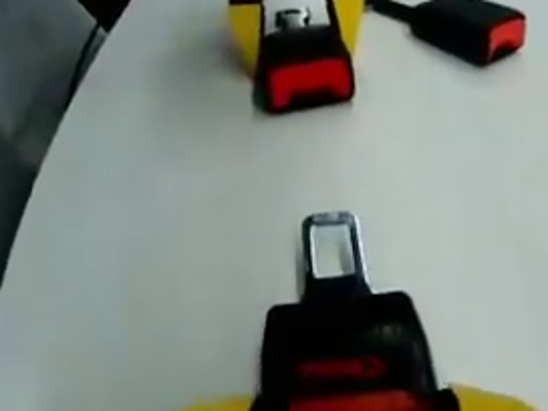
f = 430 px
The distance between the lens and pixel 164,379 is 140 mm.
Comparing pixel 99,146 and pixel 113,220, the more distant object is pixel 99,146.
The segment joining pixel 164,379 and pixel 99,146 has a length of 164 mm.
Comparing how far pixel 440,63 and pixel 206,307 are from the camera, the farther is pixel 440,63.
Going straight from pixel 206,307 to pixel 113,220 covers 76 mm.
The distance from the camera to pixel 168,81 is 291 mm.
The camera depth at pixel 242,293 is 159 mm.
